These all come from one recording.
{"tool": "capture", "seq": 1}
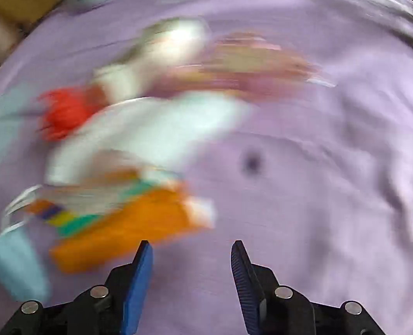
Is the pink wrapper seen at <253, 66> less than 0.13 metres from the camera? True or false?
False
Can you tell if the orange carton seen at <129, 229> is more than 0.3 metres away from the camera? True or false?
False
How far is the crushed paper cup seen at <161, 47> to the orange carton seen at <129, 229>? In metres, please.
0.128 metres
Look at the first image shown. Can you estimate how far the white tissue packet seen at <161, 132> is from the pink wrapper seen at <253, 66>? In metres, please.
0.092 metres
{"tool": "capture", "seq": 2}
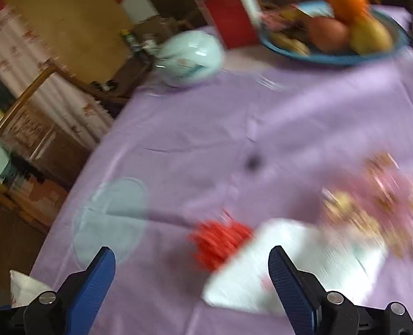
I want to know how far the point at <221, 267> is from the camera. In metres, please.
0.178 metres
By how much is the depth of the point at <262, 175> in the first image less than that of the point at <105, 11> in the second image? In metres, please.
1.635 metres
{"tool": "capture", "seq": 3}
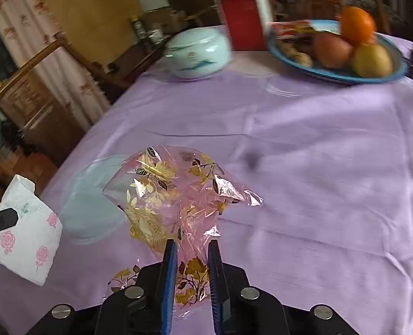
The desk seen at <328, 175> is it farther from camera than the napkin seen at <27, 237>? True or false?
True
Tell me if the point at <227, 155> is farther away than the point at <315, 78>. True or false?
False
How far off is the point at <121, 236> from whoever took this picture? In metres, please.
0.273 metres
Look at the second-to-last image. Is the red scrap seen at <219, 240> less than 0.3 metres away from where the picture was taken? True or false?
True
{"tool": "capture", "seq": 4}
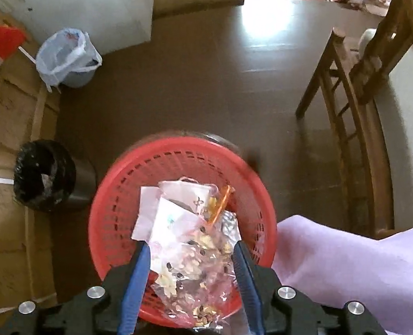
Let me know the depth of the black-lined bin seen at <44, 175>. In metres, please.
0.810 metres
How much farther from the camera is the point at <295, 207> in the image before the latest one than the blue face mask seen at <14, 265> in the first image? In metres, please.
0.118 metres
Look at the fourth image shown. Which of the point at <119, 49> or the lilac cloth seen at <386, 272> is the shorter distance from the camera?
The lilac cloth seen at <386, 272>
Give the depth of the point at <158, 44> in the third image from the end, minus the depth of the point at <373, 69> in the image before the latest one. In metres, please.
1.657 metres
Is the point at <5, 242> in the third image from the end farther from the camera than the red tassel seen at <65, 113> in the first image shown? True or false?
True
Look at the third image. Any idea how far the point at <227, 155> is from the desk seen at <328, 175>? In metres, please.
0.131 metres
